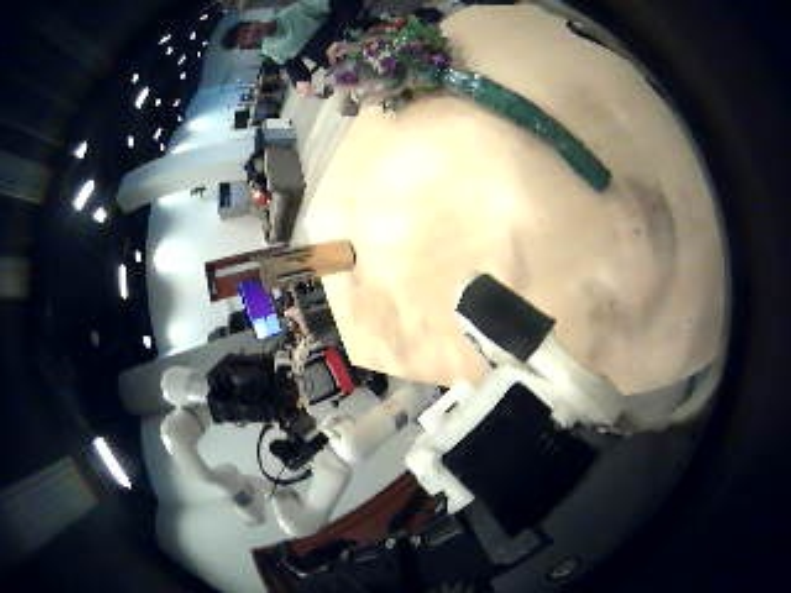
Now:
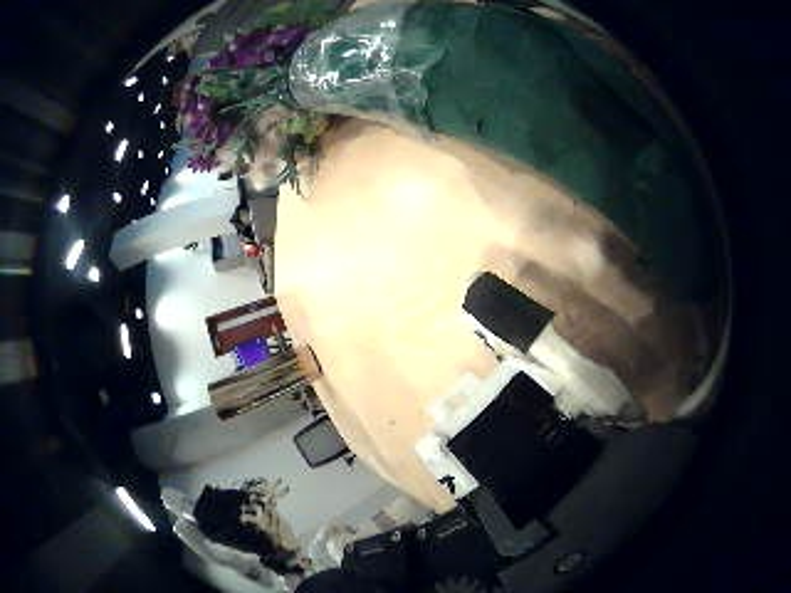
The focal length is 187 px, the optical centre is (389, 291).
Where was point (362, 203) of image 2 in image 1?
[439, 127]
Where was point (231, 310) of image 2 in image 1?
[231, 257]
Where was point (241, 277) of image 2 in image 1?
[244, 225]
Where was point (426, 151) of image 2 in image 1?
[473, 112]
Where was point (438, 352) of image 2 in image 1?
[471, 183]
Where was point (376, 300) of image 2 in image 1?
[439, 169]
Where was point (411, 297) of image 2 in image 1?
[460, 162]
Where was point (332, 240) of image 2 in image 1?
[411, 145]
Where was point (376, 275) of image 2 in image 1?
[442, 156]
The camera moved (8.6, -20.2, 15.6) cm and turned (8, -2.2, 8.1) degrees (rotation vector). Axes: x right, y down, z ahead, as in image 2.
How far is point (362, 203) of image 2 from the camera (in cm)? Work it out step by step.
In image 1: (439, 127)
Lens distortion: too large to triangulate
Depth: about 15.1 cm
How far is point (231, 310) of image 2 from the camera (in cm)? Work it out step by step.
In image 1: (231, 257)
Lens distortion: too large to triangulate
Depth: about 327.4 cm
